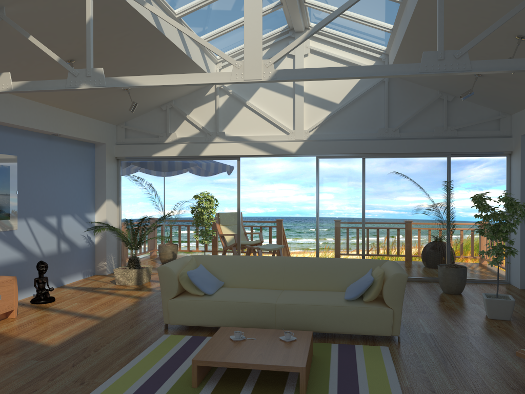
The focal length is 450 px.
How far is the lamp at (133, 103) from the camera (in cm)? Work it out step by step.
Edge pixels: (127, 88), (133, 112)
True size ≈ 35.9 cm
Size in the image = √((133 − 127)² + (112 − 88)²) = 25 px
Distance = focal length × true size ÷ size in the image = 450 × 35.9 ÷ 25 = 646.2 cm
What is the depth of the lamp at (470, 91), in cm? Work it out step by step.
Edge pixels: (481, 75), (462, 100)
True size ≈ 39.8 cm
Size in the image = √((481 − 462)² + (100 − 75)²) = 31 px
Distance = focal length × true size ÷ size in the image = 450 × 39.8 ÷ 31 = 577.7 cm
